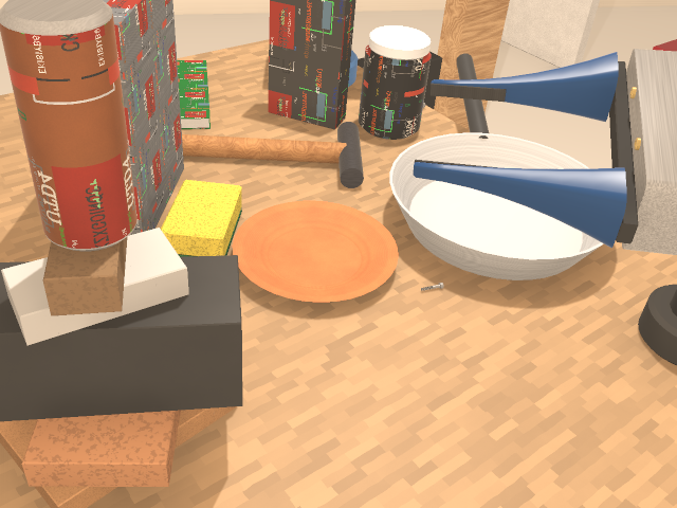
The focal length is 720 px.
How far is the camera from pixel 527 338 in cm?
64.3

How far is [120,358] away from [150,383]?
0.03 meters

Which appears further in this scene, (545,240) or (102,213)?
(545,240)

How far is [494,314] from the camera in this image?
2.179ft

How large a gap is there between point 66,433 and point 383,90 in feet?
1.83

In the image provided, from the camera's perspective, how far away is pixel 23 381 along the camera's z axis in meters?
0.45

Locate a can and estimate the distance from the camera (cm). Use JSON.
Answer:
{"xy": [72, 118], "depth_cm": 35.9}

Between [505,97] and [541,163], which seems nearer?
[505,97]

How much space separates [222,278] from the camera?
482 mm

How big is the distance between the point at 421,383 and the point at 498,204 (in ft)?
0.95

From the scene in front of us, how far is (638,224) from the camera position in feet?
0.90

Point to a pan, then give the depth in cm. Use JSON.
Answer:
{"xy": [486, 211], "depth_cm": 79.3}

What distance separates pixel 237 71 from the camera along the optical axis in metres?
1.04

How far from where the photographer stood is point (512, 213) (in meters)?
0.79

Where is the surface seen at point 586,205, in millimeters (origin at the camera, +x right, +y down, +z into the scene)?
(96, -19, 279)

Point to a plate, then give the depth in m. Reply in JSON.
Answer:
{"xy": [315, 251], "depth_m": 0.713}

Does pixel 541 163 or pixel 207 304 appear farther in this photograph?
pixel 541 163

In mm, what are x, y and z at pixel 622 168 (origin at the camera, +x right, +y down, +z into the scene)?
(111, -33, 281)

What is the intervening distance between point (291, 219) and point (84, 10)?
41.1 centimetres

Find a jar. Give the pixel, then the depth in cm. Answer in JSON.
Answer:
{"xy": [394, 82], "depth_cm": 86.0}

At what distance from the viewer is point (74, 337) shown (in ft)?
1.44
